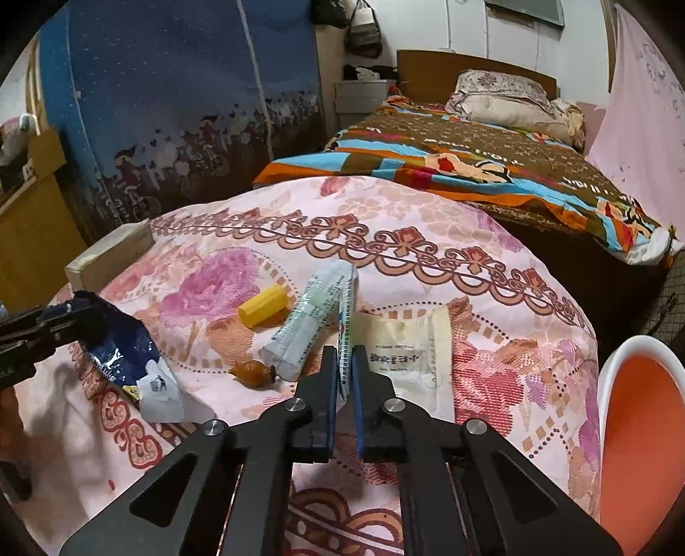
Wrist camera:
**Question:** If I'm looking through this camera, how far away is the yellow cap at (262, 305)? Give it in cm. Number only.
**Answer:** 14.6

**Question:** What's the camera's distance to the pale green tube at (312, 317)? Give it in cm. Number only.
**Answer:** 13.7

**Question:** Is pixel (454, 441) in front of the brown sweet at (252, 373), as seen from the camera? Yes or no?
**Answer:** Yes.

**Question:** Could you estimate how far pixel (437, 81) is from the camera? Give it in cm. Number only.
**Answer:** 165.0

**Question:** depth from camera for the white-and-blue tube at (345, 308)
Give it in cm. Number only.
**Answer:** 12.8

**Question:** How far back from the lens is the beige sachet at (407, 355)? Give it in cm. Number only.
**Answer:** 12.1

